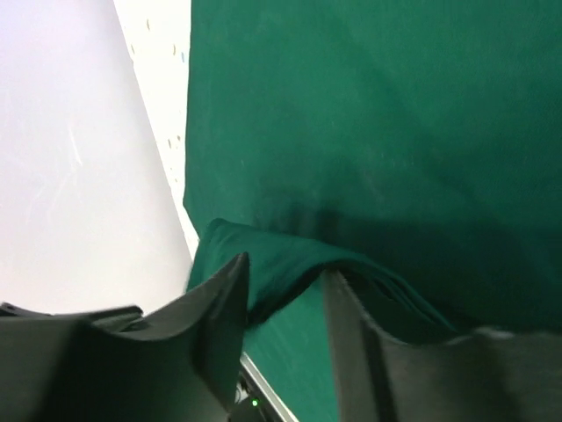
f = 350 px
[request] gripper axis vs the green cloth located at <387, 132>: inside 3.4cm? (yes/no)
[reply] no
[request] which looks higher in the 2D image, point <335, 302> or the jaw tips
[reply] the jaw tips
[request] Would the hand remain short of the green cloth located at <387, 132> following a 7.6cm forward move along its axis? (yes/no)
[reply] no
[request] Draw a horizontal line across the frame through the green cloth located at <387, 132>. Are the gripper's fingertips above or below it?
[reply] below
